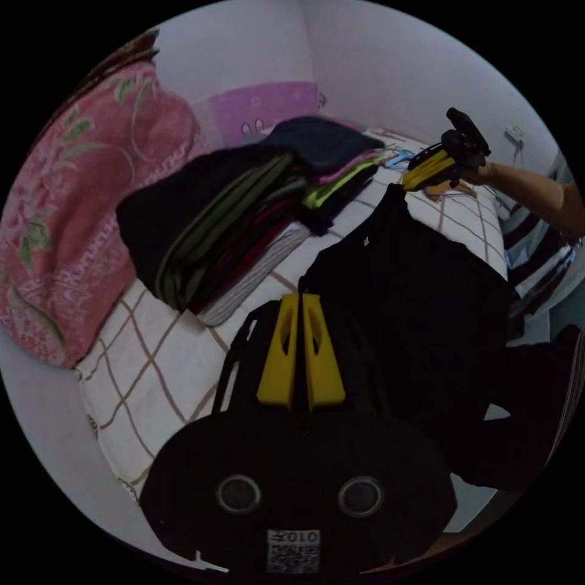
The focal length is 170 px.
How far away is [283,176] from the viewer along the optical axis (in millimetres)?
302

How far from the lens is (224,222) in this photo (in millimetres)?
244

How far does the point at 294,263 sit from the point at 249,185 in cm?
24.3

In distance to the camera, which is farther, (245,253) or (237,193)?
(245,253)

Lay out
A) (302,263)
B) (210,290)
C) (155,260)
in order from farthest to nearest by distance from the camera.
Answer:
1. (302,263)
2. (210,290)
3. (155,260)

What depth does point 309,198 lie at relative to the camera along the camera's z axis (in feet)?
1.297

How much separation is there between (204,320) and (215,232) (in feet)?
0.709

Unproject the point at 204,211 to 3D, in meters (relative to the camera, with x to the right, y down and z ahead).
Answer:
(-0.134, -0.124, 0.225)

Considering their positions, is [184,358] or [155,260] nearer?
[155,260]

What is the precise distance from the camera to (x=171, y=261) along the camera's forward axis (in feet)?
0.706

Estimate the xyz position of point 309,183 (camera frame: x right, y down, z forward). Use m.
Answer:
(0.037, -0.250, 0.349)

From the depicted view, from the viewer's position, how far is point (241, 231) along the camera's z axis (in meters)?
0.294

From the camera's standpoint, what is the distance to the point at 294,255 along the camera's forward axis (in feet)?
1.543

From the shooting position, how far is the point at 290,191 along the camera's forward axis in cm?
32.8

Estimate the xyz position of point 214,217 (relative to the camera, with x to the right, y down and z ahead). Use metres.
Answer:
(-0.118, -0.113, 0.229)

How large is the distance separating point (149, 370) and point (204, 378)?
21.1 centimetres

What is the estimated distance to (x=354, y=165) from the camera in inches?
16.09

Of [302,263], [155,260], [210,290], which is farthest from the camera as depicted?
[302,263]

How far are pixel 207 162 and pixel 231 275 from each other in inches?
11.36

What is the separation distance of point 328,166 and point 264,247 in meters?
0.244

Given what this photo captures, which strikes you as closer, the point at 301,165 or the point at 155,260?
the point at 155,260

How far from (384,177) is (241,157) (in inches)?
26.36

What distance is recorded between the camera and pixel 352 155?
1.206 ft
